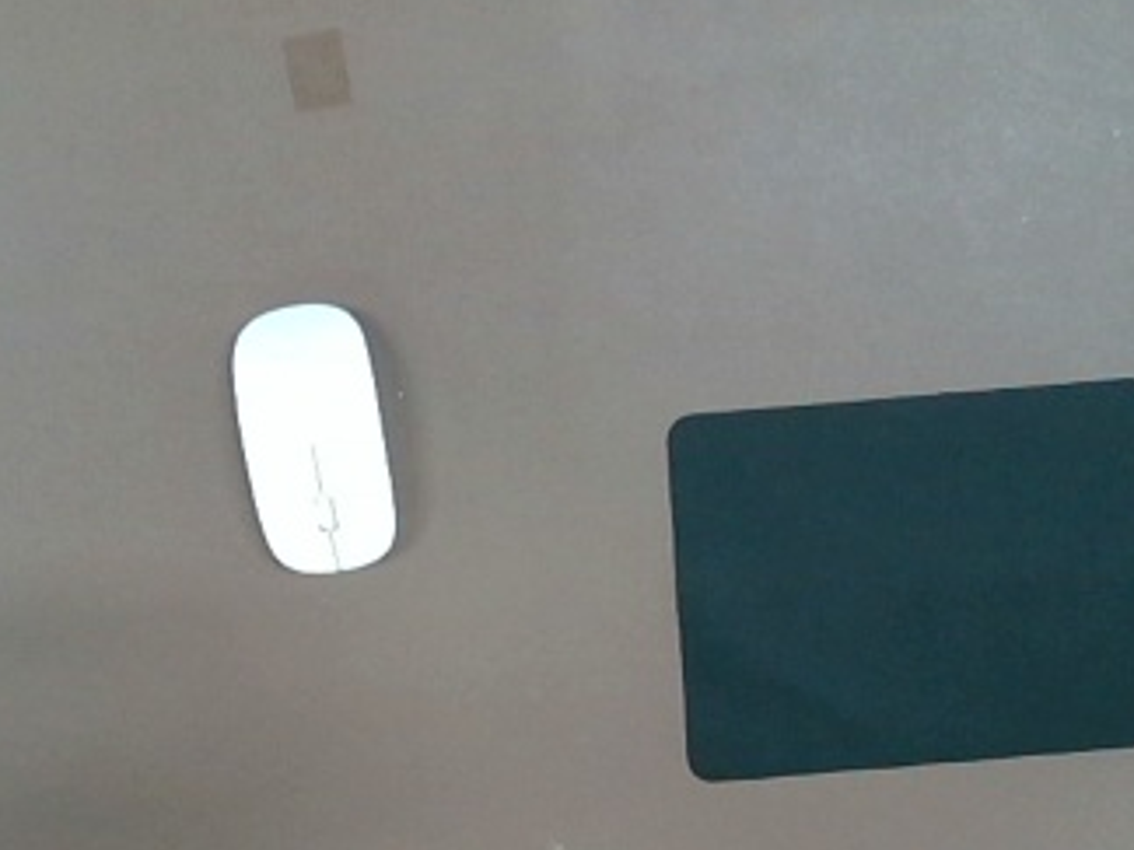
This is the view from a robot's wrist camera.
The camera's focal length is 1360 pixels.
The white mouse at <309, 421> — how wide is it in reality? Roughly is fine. About 6 cm.
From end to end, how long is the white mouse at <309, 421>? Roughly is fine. About 11 cm, I think.
